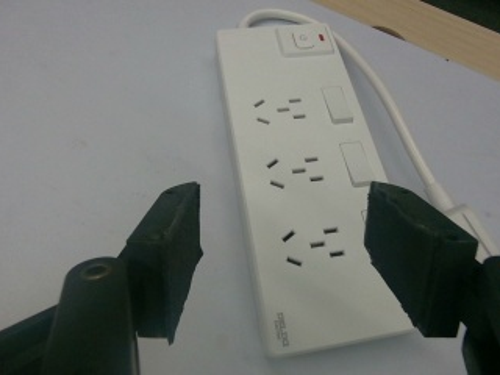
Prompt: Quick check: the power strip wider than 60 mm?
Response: yes

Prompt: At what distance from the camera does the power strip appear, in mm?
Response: 200 mm

